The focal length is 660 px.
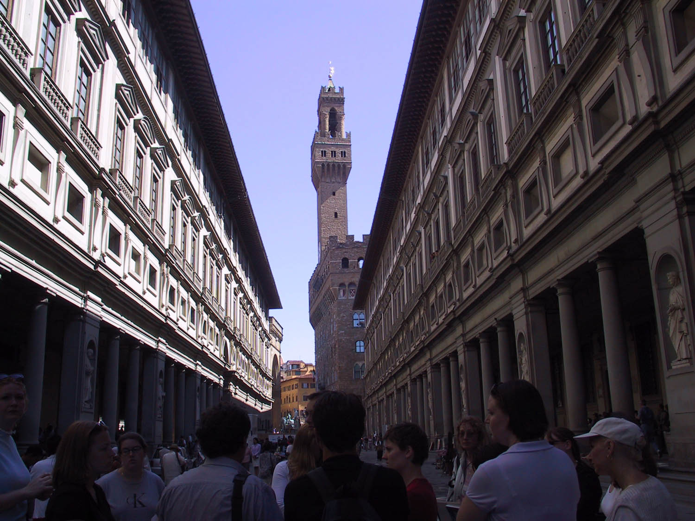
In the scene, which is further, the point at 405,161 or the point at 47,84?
the point at 405,161

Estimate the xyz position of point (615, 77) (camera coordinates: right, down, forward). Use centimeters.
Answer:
(556, -379, 1366)

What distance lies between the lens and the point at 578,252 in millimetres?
16141

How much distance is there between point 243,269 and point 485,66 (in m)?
39.8

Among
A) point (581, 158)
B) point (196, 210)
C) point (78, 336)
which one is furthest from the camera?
point (196, 210)

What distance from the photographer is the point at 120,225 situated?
23594 millimetres

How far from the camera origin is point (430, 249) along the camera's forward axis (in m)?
34.9

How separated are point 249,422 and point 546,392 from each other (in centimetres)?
1637

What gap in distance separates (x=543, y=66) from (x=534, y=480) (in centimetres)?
1667

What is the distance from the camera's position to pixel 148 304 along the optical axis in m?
26.8

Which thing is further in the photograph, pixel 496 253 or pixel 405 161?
pixel 405 161

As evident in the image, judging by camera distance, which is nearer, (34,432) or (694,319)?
(694,319)

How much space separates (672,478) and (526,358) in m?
8.79

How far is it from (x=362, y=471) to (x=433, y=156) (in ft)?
101

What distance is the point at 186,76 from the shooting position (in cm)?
3400

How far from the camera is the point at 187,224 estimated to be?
35844mm

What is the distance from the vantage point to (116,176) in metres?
23.0

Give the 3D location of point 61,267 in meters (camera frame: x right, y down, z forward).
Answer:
(-7.95, 0.21, 18.33)

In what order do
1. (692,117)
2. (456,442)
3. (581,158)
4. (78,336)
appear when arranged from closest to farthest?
1. (456,442)
2. (692,117)
3. (581,158)
4. (78,336)

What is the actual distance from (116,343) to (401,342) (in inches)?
1043

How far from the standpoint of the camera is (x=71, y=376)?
1914 centimetres

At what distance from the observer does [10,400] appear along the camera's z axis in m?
4.65

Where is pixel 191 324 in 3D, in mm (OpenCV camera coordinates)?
(-8767, 3621, 37031)
